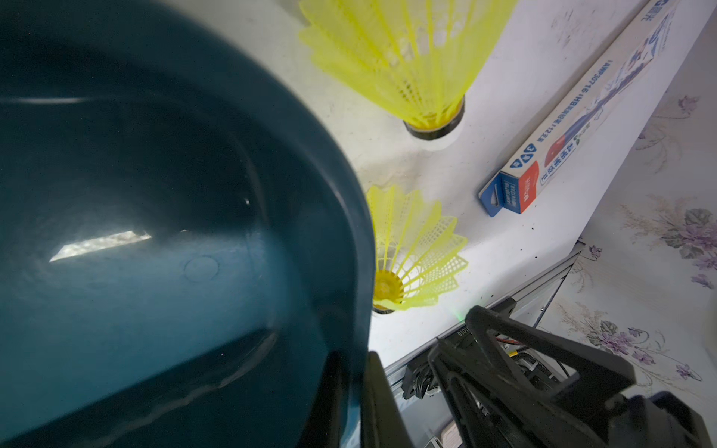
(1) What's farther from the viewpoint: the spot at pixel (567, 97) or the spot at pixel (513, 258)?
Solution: the spot at pixel (513, 258)
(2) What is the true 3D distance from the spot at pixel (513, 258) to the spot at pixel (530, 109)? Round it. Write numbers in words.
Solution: eighteen centimetres
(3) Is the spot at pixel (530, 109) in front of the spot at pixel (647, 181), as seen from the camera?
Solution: yep
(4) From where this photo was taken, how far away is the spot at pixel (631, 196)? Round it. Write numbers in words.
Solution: thirty-nine centimetres
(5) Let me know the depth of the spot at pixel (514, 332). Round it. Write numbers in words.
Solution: sixteen centimetres
